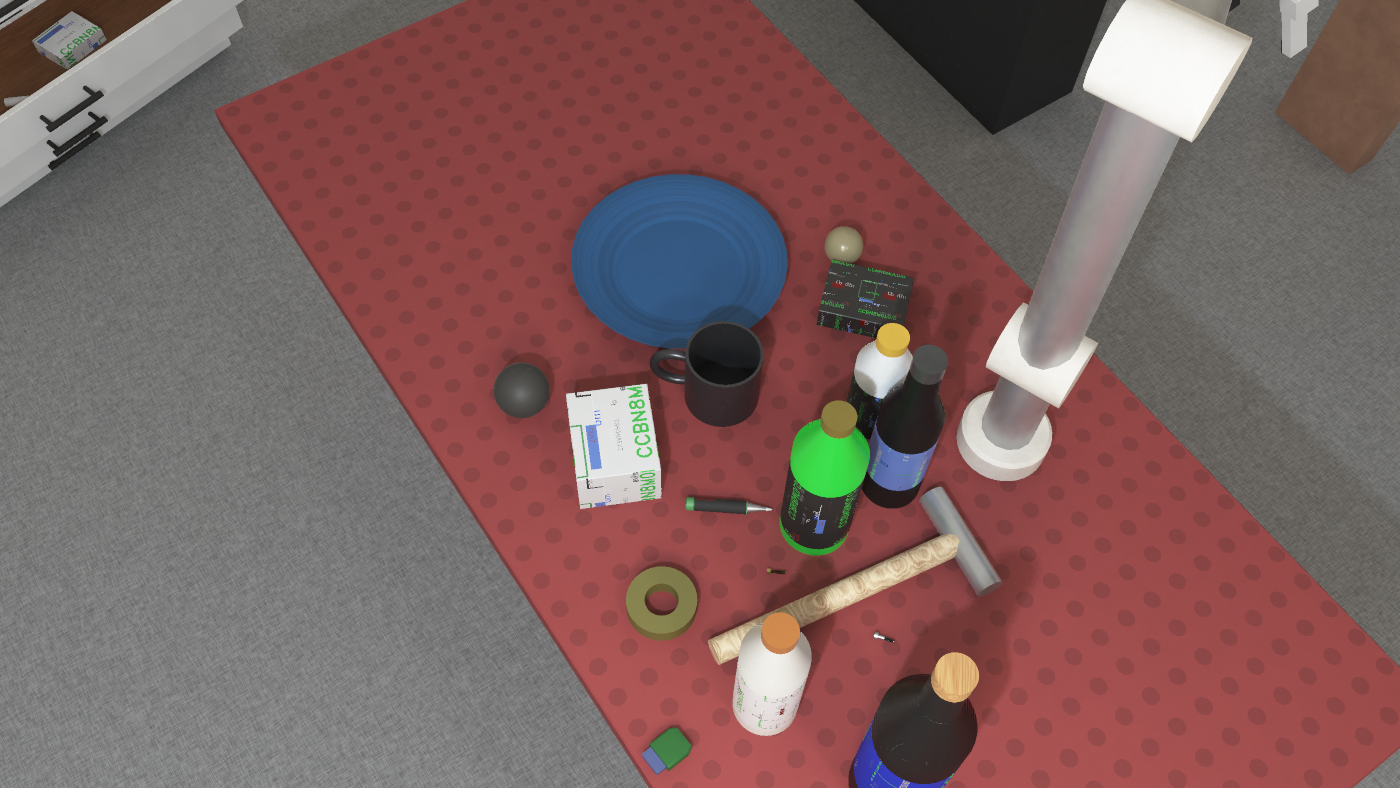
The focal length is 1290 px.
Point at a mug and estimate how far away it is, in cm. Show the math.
Location: (717, 364)
Edge pixels: (690, 338), (755, 407)
Size in the image = √((755 − 690)² + (407 − 338)²) = 95 px
Actual size ≈ 9.6 cm
Distance = focal length × actual size / size in the image = 1290 × 9.6 / 95 = 130.4 cm
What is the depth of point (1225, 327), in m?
2.192
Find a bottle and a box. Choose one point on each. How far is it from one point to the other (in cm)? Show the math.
Bottle: at (771, 675), depth ≈ 103.8 cm
Box: at (863, 299), depth ≈ 137.3 cm
Gap across the image ≈ 34.8 cm
Depth gap = 137.3 − 103.8 = 33.5 cm
Straight-line distance = √(gap across the image² + depth gap²) = √(34.8² + 33.5²) = 48.3 cm
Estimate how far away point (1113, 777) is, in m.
1.149
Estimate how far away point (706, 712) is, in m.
1.170
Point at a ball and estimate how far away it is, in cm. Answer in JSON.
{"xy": [844, 245], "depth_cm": 139.6}
